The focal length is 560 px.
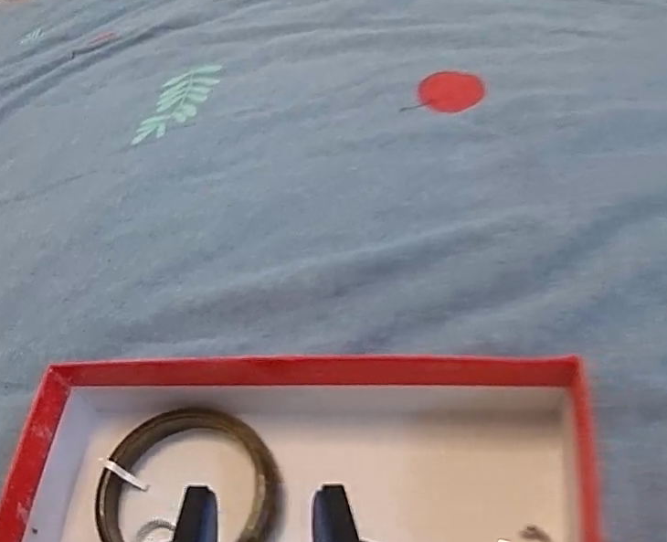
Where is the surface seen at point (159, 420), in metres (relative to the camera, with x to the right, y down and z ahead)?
(-0.070, 0.060, 0.212)

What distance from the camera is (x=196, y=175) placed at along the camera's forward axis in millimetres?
334

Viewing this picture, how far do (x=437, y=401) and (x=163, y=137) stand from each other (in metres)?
0.279

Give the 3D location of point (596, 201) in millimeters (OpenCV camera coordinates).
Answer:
(129, -37, 253)

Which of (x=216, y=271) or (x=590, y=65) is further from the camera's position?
(x=590, y=65)

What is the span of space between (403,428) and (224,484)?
0.232 ft

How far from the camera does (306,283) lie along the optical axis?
25.5 cm

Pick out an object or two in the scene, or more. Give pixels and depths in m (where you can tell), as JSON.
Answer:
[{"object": "dark bangle", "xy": [254, 471]}, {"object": "red-rimmed box", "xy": [590, 471], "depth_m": 0.141}]

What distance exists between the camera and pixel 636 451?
0.558ft

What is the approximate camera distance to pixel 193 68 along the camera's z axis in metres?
0.443

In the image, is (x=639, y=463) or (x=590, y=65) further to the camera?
(x=590, y=65)

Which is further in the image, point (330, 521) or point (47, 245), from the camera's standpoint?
point (47, 245)

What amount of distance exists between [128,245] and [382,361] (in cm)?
18.6

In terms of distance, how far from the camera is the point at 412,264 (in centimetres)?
25.1

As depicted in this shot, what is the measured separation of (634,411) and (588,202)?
11.2cm

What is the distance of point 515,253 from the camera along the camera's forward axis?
0.242 m

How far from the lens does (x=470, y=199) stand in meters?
0.272

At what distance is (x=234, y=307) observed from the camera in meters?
0.254
